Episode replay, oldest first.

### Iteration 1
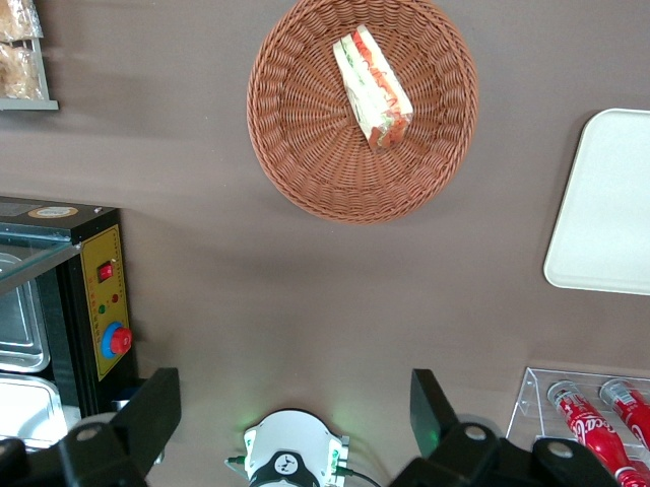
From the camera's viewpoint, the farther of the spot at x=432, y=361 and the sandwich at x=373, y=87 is the spot at x=432, y=361.
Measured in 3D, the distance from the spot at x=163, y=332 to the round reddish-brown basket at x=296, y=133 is 0.424 m.
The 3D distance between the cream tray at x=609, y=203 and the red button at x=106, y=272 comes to 0.756 m.

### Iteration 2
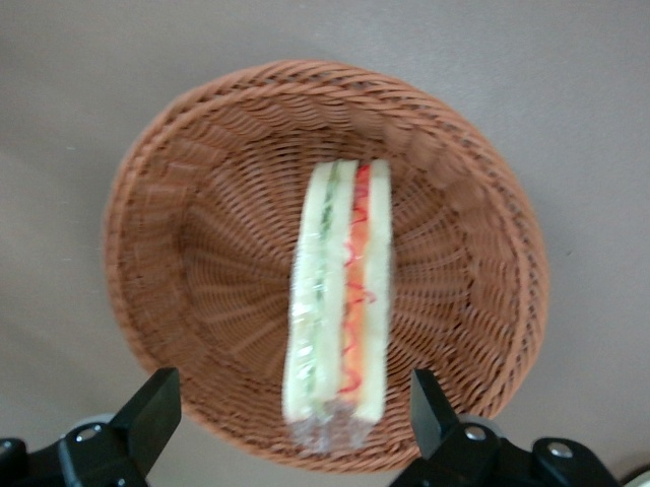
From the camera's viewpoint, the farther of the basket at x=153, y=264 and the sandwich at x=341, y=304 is the basket.
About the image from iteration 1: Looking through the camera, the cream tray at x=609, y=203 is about 0.571 m away.

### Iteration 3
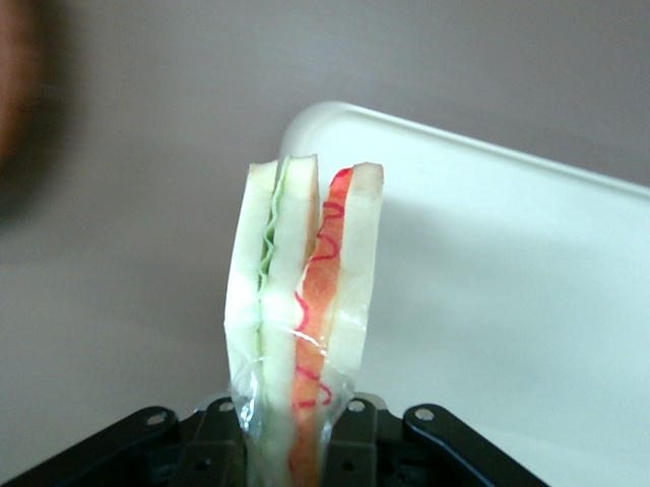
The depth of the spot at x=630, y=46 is 0.228 m.
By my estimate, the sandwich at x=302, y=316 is 0.116 m from the camera.
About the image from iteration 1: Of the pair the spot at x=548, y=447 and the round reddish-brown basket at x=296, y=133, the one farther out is the round reddish-brown basket at x=296, y=133.
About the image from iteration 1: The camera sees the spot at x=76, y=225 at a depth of 0.521 m.
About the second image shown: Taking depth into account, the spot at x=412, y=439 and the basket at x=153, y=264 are 0.234 m apart.
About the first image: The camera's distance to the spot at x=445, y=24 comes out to 0.457 m.
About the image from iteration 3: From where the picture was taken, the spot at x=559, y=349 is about 0.280 m away.
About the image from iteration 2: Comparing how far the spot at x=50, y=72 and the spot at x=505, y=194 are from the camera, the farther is the spot at x=50, y=72.
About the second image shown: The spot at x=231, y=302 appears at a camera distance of 0.317 m.
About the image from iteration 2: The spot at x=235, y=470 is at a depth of 0.402 m.
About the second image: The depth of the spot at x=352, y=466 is 0.300 m.
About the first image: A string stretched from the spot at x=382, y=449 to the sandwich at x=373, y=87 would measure 0.658 m.
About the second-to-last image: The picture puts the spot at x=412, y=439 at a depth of 0.292 m.
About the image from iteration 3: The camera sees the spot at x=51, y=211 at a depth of 0.298 m.
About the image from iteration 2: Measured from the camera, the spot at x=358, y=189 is 0.233 m away.
